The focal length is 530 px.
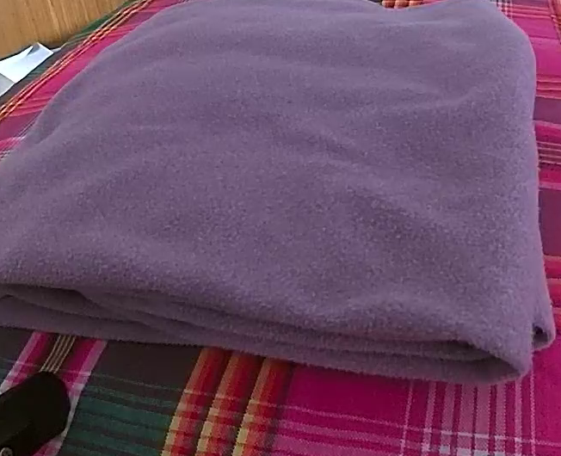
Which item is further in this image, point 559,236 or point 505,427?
point 559,236

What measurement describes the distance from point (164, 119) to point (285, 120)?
45 millimetres

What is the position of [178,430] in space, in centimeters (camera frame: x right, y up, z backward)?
(-3.0, -5.2, -13.4)

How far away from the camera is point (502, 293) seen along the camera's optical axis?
9.9 cm

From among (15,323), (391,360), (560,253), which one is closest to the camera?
(391,360)

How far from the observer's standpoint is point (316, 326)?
121mm

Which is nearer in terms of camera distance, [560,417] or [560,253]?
[560,417]

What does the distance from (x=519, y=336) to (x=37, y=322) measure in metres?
0.160

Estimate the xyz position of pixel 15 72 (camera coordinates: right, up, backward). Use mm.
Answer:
(-303, 180, -520)

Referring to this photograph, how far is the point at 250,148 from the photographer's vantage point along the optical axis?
16.2 cm

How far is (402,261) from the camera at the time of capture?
0.116 metres

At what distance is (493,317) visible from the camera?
9.9cm

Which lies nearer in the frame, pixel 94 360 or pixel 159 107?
pixel 94 360

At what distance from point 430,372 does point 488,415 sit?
1.8 cm

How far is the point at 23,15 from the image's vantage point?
0.962 metres

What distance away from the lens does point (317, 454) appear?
0.120 meters

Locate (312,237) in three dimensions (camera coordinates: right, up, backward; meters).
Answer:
(0.008, -0.003, -0.133)

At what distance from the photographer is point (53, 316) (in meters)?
0.176

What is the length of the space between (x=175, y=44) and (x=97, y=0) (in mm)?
830

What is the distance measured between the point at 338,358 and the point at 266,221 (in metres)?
0.040

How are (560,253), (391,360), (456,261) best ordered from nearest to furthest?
(456,261), (391,360), (560,253)

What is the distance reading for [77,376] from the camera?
0.156m

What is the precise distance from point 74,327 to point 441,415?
4.85 inches
